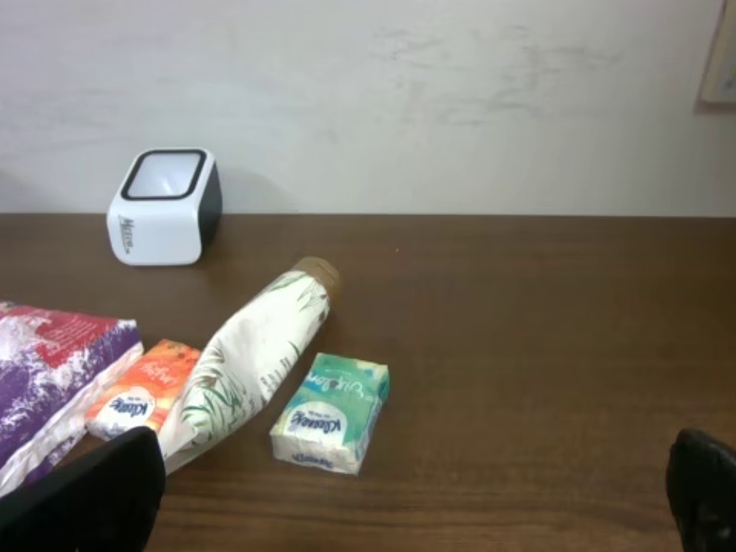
What is the distance between the surface at (x=169, y=74) and the surface at (x=63, y=497), measured point to point?
~23.1 in
Work out how far the surface at (x=531, y=147) is from the surface at (x=23, y=40).
My estimate is 22.7 in.
the surface at (x=23, y=40) vs the surface at (x=483, y=448), which is further away
I think the surface at (x=23, y=40).
